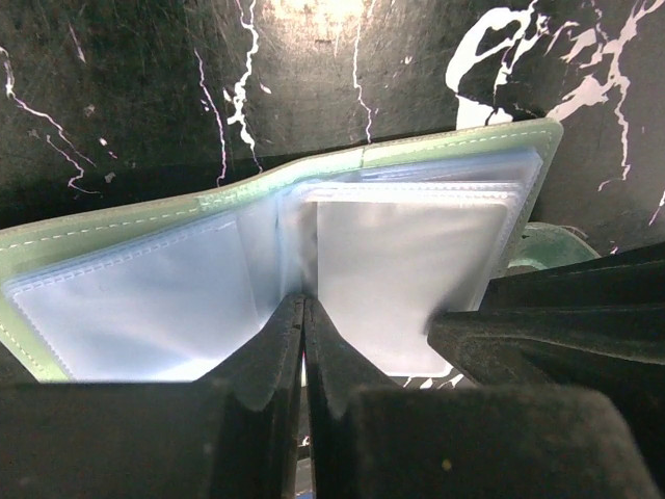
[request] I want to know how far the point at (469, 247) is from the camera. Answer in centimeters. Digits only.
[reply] 14
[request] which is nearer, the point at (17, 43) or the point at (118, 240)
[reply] point at (17, 43)
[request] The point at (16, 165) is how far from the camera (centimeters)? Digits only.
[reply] 9
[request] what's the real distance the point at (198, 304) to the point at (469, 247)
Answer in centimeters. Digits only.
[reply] 8
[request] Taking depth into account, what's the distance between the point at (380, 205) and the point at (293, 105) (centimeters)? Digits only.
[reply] 4
